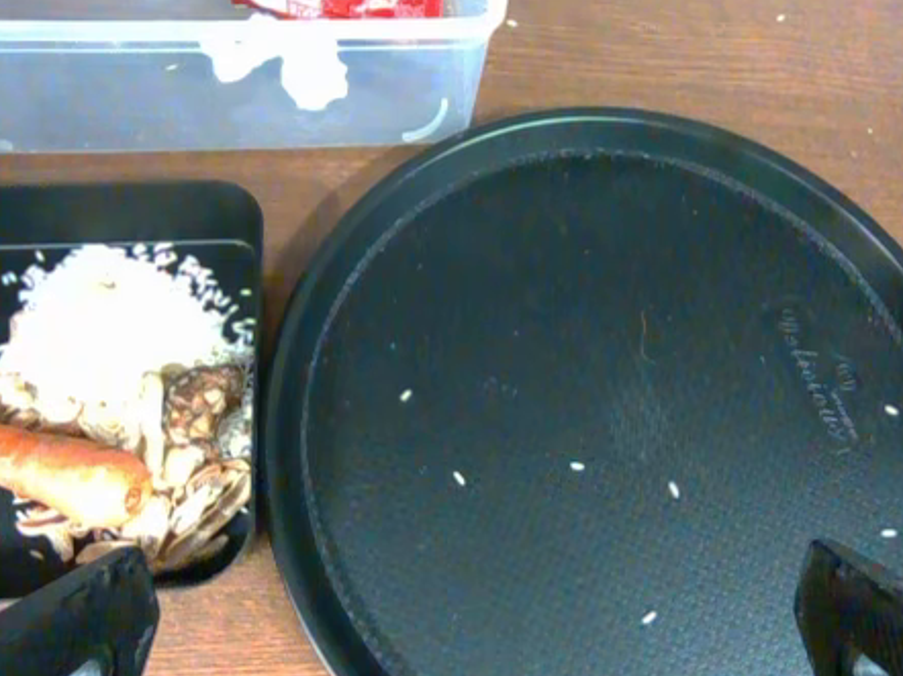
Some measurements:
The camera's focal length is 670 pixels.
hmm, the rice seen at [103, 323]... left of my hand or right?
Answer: Left.
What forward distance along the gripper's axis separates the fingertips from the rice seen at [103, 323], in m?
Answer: 0.219 m.
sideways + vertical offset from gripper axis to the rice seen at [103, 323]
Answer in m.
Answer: 0.182 m left, 0.058 m down.
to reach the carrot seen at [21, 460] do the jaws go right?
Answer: No.
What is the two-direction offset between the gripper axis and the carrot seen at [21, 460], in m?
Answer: 0.187 m left, 0.088 m down.
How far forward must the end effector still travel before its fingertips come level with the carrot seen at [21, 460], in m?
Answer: 0.148 m.
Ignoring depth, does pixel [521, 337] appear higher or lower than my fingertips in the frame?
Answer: Higher.
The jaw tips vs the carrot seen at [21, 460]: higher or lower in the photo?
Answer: Lower.
